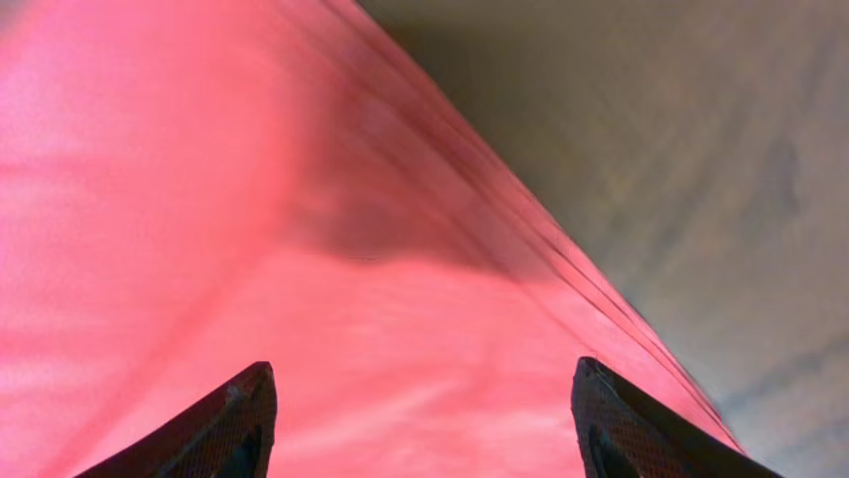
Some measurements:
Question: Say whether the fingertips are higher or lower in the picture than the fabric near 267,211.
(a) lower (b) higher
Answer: (a) lower

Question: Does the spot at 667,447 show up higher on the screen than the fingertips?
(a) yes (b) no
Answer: (b) no

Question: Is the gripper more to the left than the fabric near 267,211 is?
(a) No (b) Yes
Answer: (a) No

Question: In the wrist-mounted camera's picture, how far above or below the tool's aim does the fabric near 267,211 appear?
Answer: up: 8mm

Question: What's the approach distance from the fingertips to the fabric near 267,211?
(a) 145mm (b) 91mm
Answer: (b) 91mm

